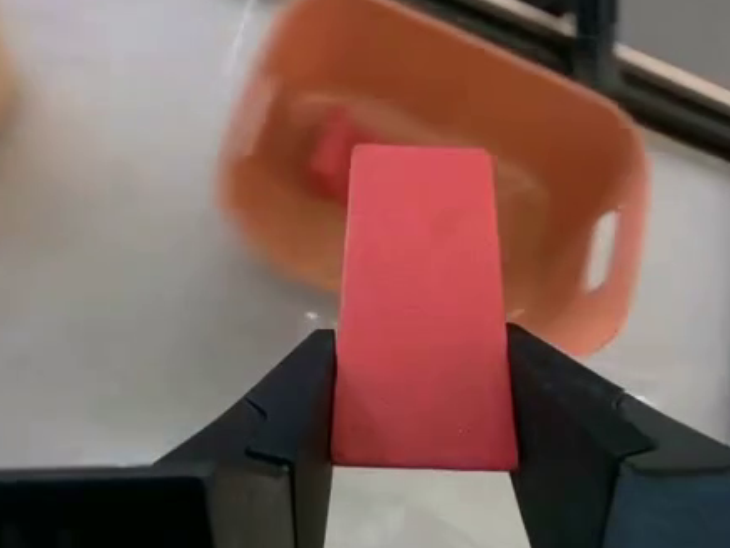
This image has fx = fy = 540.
1. Depth of the spot at pixel column 184, row 37 from the viewer in inches?
9.4
2. Along the viewing direction, how far away is the red bar seen at column 425, row 303 in inches?
3.7
3. The orange-red bin seen at column 513, row 219 — depth in inches?
10.0
4. Which of these is closer to the viewer: the spot at pixel column 697, row 92 or the spot at pixel column 359, row 507?
spot at pixel column 359, row 507
5. How far do you reckon the red bar seen at column 425, row 303 is from the orange-red bin seen at column 513, row 219 in inches?
6.8
6. How far away does the spot at pixel column 259, row 350 sit from the point where this was shot in inches?
9.0
